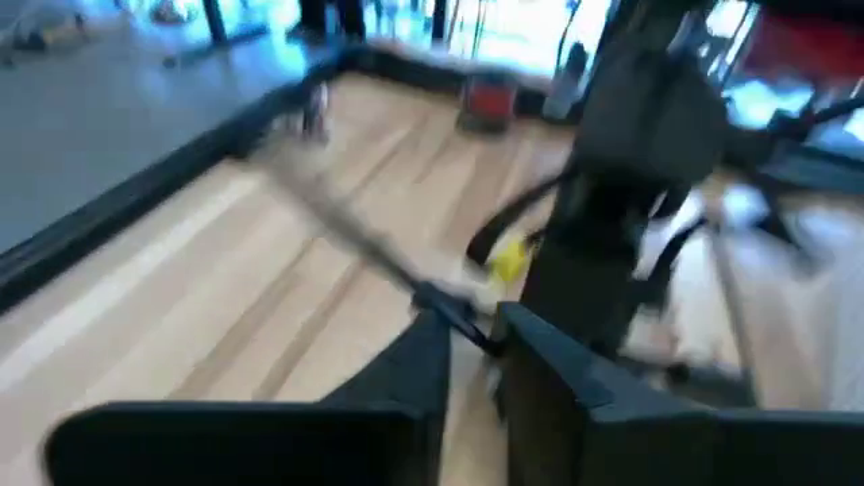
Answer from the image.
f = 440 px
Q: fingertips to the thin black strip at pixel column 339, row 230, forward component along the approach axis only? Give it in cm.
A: 26.1 cm
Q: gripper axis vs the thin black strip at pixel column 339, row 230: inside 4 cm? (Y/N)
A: N
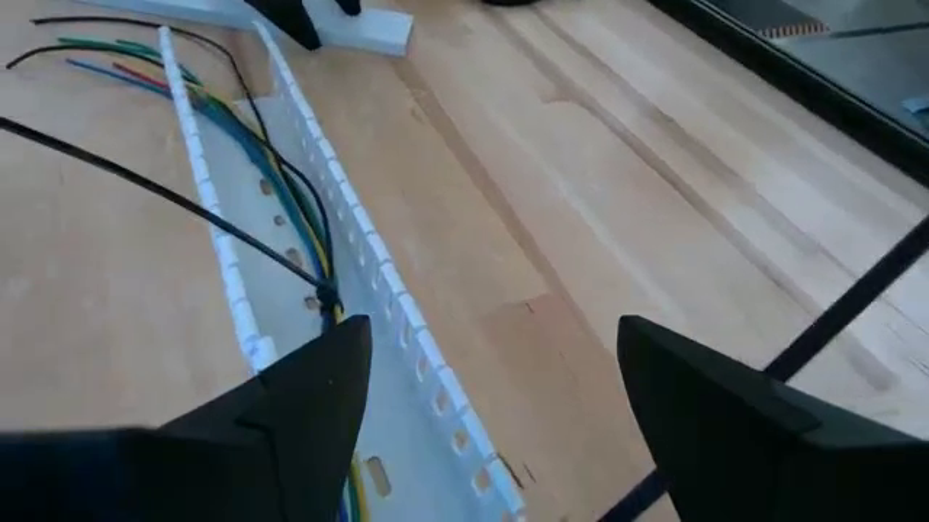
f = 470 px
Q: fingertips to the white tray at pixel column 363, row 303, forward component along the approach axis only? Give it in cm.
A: 8.3 cm
